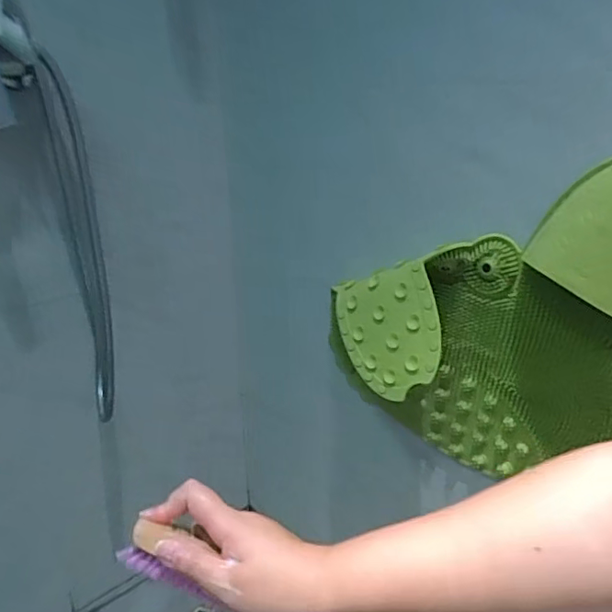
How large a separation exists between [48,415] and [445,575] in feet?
2.709

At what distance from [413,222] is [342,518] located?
60.6cm

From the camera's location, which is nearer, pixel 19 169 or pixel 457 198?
pixel 457 198

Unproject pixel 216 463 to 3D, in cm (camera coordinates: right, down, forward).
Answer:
(-21.2, 37.2, 125.8)

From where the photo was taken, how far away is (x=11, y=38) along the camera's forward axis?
2.131 ft

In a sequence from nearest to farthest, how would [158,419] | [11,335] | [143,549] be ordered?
[143,549] → [11,335] → [158,419]

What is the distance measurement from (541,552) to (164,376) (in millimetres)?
853

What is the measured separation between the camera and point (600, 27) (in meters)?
0.426

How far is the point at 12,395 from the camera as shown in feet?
3.027

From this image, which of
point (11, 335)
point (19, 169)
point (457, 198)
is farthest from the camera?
point (11, 335)

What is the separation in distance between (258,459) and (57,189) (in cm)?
74.3

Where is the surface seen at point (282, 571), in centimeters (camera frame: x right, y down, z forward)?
(-1.6, 18.2, 36.5)

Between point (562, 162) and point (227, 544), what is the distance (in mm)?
593

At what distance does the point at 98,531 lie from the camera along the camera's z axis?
41.06 inches

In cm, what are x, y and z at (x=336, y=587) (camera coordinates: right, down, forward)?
(2.1, 18.9, 35.6)

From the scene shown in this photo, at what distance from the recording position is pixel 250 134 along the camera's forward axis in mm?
1015

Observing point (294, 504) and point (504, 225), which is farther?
point (294, 504)

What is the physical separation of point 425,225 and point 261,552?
49.7cm

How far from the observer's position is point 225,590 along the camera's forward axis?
0.363m

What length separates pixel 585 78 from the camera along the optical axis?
0.499 metres

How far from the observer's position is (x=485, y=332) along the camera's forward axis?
25.90 inches

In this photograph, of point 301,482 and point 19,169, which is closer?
point 19,169

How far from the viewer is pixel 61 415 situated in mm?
969
